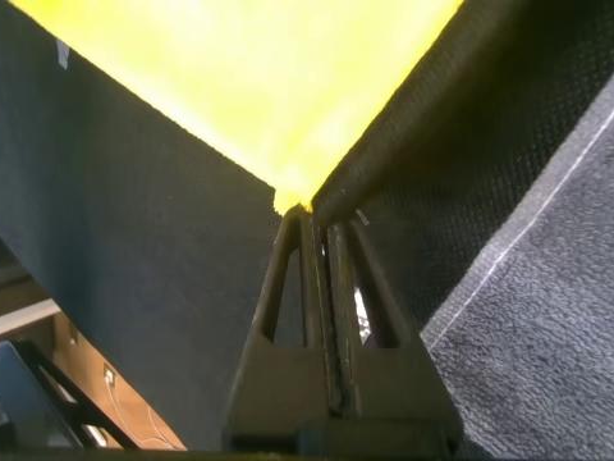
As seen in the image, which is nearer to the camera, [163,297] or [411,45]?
[411,45]

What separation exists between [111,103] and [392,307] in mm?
201

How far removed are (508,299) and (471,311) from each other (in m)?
0.01

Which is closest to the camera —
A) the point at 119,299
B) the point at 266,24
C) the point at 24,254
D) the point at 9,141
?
the point at 266,24

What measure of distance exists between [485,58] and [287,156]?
0.07 meters

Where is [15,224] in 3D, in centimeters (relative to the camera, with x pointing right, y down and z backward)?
(-26.8, -0.5, -36.6)

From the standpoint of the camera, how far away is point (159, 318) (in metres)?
0.25

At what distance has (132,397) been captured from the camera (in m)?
0.33

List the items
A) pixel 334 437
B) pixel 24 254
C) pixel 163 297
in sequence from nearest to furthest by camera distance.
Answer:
pixel 334 437
pixel 163 297
pixel 24 254

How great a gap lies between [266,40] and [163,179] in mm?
101

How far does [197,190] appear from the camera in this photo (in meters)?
0.20

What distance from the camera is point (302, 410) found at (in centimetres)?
7.7

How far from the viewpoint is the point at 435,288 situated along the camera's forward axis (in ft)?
0.44

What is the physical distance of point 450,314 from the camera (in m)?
0.13

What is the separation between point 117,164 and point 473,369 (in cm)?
21.1

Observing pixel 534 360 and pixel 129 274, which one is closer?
pixel 534 360

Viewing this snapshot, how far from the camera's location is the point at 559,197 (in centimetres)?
10.4

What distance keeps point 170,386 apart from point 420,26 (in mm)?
250

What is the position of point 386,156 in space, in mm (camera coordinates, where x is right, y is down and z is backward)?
(24, -22, -128)

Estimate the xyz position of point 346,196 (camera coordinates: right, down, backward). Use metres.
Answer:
(0.013, -0.011, -0.137)

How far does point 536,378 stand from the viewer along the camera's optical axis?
0.379ft

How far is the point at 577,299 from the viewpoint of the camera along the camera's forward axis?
0.10 m

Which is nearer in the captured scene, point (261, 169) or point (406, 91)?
point (406, 91)
